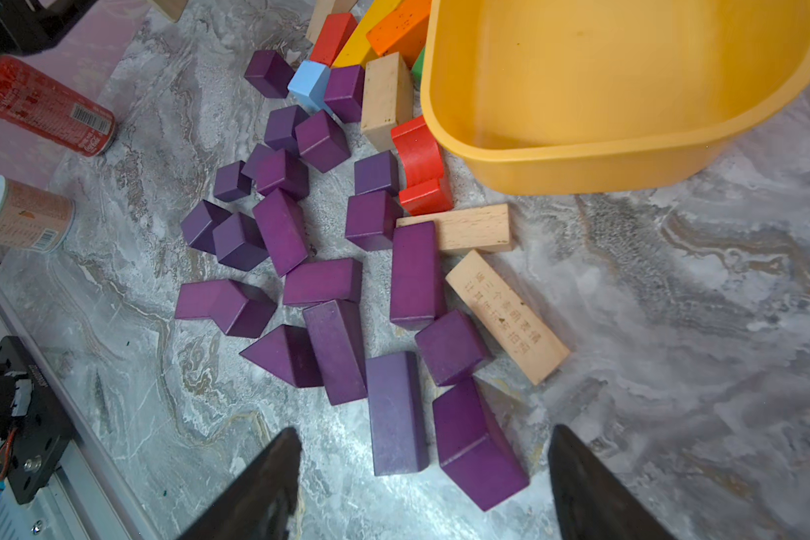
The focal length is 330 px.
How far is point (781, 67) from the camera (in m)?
0.133
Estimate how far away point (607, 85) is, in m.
0.211
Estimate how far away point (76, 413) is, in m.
0.326
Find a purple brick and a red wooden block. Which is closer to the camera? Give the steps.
Purple brick: at (479, 462), depth ≈ 16.4 cm
Red wooden block: at (426, 198), depth ≈ 21.5 cm
Comparison: 16.4 < 21.5
Closer to the camera: purple brick
